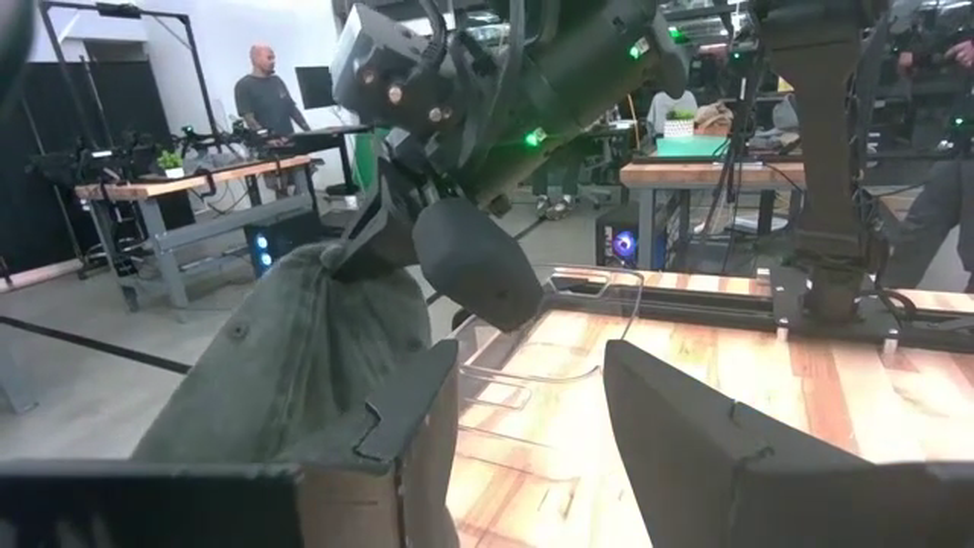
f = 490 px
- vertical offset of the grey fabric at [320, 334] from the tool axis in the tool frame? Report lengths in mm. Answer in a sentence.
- For the arm to point straight at the grey fabric at [320, 334], its up/down shift in the gripper frame is 60 mm down.
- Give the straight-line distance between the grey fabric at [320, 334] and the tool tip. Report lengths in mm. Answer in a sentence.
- The distance separating the grey fabric at [320, 334] from the fingertips is 179 mm.
